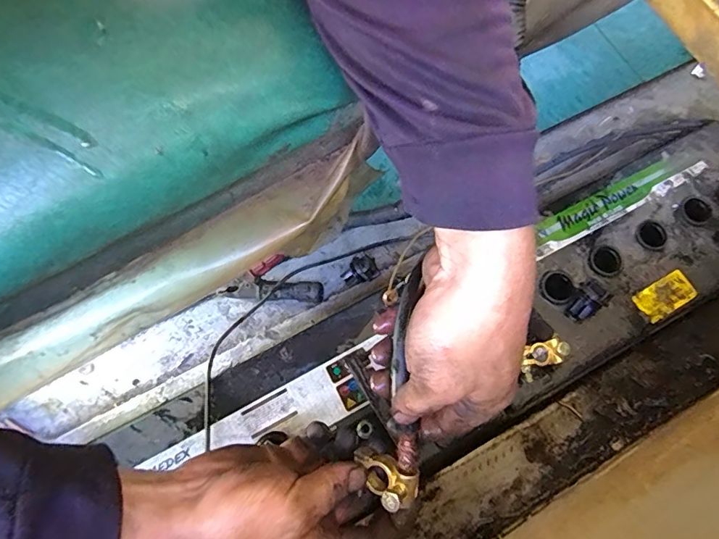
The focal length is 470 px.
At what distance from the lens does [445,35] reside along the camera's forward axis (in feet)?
0.676

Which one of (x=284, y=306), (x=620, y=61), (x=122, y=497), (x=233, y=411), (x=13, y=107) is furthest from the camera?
(x=620, y=61)

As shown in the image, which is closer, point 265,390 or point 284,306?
point 265,390

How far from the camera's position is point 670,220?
47.9cm

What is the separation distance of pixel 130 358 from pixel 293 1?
0.424m

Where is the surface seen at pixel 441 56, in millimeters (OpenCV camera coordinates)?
(37, -95, 208)

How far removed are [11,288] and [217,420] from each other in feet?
0.800

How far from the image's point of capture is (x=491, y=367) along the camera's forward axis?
0.763 ft

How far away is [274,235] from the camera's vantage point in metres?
0.281

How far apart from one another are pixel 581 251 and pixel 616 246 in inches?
1.51

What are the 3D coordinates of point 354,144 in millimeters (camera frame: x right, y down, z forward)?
(-2, -72, 273)

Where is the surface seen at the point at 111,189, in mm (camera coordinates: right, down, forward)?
(-111, -36, 225)

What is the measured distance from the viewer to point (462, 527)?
456mm

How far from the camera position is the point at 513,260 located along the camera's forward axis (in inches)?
8.52

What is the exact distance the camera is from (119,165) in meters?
0.224

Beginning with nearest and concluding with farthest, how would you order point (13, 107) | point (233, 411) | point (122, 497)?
point (13, 107) → point (122, 497) → point (233, 411)

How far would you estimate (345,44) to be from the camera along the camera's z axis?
227 mm

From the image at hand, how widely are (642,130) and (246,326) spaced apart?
0.541 metres

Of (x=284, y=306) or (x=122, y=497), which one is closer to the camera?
(x=122, y=497)

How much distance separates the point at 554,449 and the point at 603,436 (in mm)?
53

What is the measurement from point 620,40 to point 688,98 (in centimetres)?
12.2

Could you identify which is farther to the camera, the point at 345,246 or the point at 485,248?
the point at 345,246

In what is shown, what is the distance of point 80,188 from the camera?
0.222m
